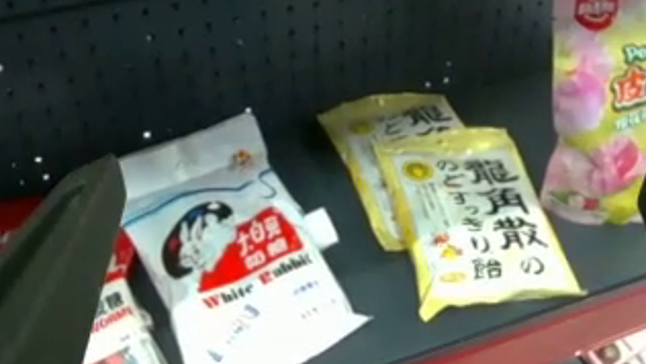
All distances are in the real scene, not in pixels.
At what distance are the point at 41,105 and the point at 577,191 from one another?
1.488 feet

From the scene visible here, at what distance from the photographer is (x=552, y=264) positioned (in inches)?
20.68

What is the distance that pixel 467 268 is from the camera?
512 mm

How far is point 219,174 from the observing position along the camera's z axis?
0.551 metres

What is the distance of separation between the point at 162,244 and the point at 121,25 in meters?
0.185

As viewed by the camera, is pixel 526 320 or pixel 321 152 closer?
pixel 526 320

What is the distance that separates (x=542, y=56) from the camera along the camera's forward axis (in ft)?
2.394

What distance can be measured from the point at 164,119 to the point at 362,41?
199 mm

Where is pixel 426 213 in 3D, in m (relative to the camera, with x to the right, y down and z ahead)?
(0.084, 0.026, 0.545)

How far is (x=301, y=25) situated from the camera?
1.995ft

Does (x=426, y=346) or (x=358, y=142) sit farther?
(x=358, y=142)

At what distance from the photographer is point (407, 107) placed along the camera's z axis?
66.8 cm

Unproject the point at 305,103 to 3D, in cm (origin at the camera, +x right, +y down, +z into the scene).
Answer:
(-1.7, -7.6, 66.1)

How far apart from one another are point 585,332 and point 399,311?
0.154 m

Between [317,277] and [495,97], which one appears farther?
[495,97]

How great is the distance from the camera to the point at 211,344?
0.466m

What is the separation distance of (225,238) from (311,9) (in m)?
0.226

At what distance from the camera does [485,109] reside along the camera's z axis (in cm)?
68.6

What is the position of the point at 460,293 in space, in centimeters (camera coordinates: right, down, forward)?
(10.4, 8.4, 50.1)

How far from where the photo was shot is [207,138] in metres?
0.564

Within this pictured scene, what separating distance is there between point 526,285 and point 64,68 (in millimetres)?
408
